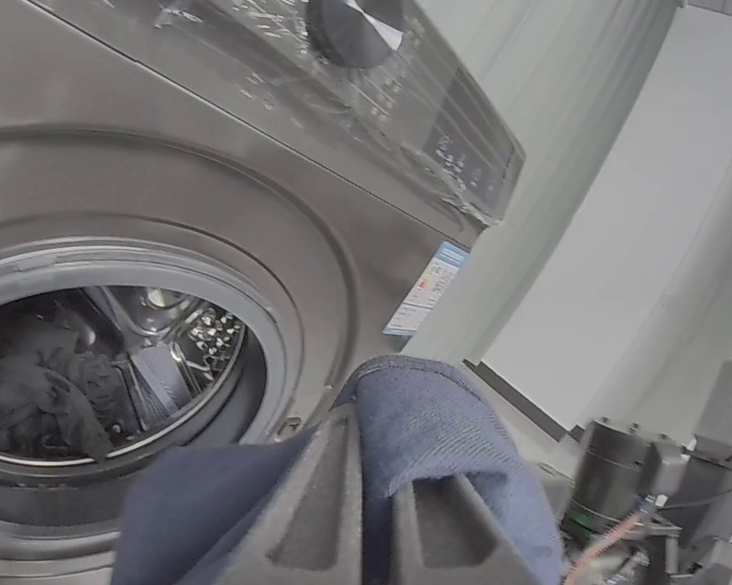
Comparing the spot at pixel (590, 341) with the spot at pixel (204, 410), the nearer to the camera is the spot at pixel (204, 410).
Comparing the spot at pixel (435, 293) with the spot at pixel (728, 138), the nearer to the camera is the spot at pixel (435, 293).
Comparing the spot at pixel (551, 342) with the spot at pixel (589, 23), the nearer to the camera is the spot at pixel (589, 23).
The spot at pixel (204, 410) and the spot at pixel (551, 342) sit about 2.41m from each other.
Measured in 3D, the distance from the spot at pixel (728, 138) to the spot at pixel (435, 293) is 2.71m.
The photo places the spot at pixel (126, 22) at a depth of 0.13m.
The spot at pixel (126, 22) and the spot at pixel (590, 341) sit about 2.67m from each other.
